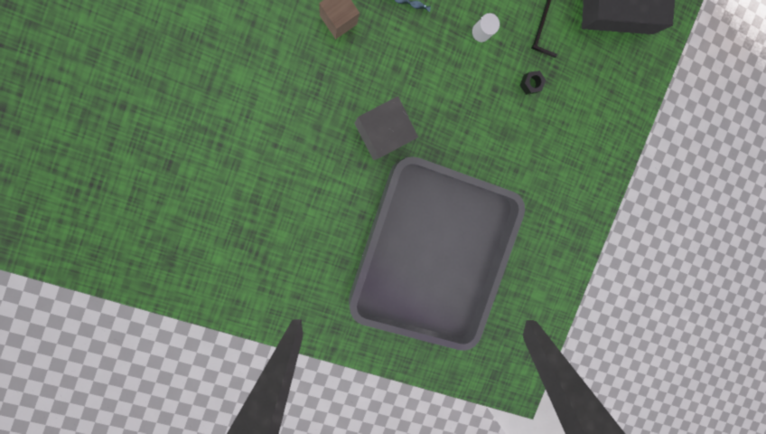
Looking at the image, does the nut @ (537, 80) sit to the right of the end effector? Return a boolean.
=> True
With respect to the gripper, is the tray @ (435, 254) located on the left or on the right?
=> Right for the tray @ (435, 254).
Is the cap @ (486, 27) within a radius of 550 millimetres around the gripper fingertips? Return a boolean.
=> True
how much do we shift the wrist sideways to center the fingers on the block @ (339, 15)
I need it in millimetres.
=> 45 millimetres left or so.
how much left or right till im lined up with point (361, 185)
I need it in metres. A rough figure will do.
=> Just about 0.03 metres left.
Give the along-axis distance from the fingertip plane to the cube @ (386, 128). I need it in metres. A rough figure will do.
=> 0.22 metres more.
